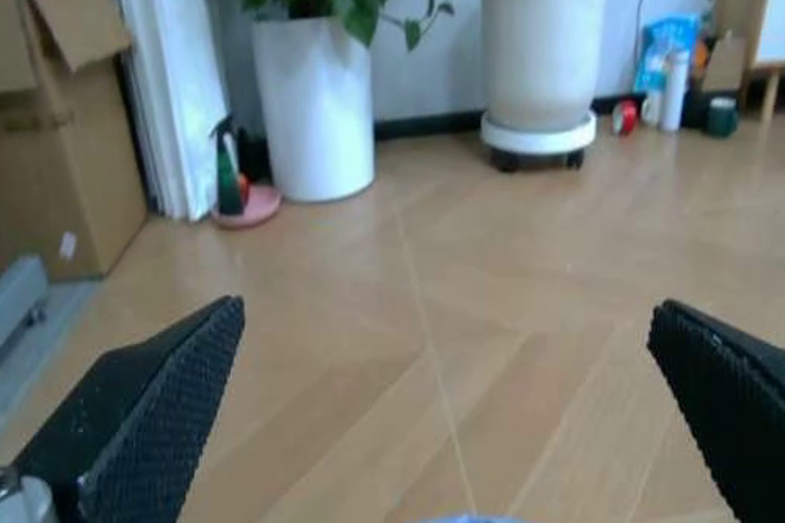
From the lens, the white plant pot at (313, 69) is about 1.50 m away.
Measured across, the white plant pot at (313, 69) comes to 0.34 m.
